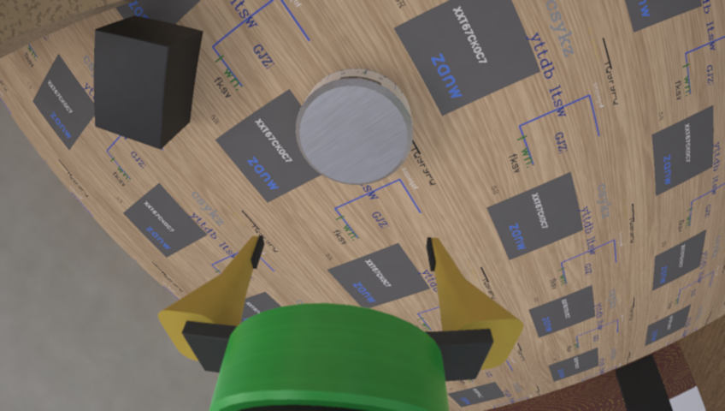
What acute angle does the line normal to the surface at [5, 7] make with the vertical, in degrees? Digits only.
90
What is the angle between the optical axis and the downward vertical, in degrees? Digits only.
37
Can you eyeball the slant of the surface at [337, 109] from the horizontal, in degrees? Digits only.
0
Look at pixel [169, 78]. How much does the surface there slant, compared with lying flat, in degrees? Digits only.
89
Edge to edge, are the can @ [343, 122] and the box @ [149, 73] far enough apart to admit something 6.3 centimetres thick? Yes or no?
yes
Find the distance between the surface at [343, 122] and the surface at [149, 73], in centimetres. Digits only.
14.4
